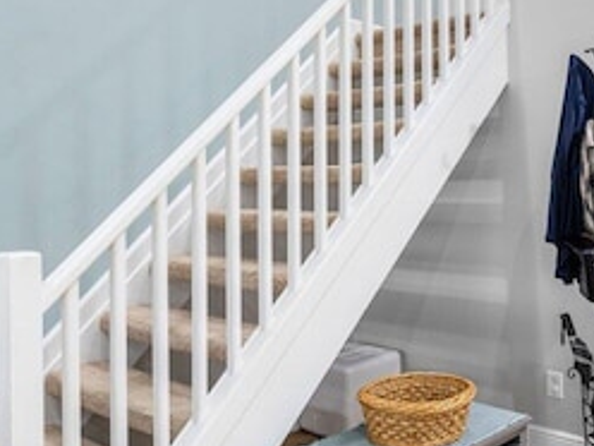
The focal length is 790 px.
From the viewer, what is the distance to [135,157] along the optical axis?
10.1 feet

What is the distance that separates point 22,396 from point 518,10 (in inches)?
101

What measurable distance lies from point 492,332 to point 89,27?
2.14 meters

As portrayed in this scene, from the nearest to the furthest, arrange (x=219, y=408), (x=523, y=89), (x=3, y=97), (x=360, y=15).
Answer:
(x=219, y=408) → (x=3, y=97) → (x=523, y=89) → (x=360, y=15)

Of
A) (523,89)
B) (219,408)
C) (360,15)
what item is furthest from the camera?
(360,15)

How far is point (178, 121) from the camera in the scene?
128 inches

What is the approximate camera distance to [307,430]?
147 inches

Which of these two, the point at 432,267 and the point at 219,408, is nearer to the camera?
the point at 219,408

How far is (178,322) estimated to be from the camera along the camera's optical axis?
8.48 ft

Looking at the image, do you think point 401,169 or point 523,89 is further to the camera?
point 523,89

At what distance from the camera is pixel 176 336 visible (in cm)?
246

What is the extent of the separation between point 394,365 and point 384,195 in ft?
4.22

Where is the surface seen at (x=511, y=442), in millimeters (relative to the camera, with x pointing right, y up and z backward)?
(730, -741, -2695)

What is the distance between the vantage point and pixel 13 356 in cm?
172

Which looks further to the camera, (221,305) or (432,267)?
(432,267)

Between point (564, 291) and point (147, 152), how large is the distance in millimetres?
1797

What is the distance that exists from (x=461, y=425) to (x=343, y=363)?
1135 millimetres

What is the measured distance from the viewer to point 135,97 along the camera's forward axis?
121 inches

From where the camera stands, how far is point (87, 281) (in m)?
2.95

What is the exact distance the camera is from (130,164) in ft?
10.1

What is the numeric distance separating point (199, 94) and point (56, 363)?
1234mm

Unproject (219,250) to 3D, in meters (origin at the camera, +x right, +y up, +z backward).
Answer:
(-0.31, -0.11, -3.15)

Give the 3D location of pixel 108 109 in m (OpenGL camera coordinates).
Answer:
(-0.71, 0.44, -2.99)
